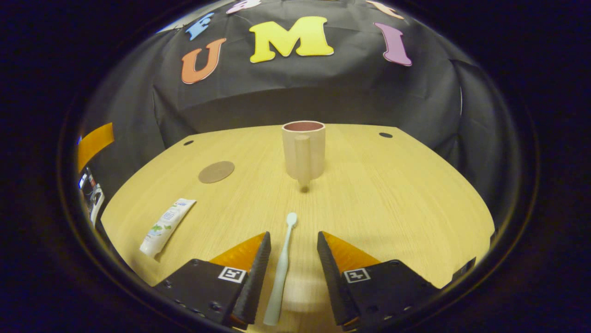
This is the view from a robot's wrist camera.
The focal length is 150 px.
How much is the width of the cup at (304, 132)? -> 2.6 in
Which one is closer up, the cup at (304, 132) or the round brown coaster at (220, 169)? -> the cup
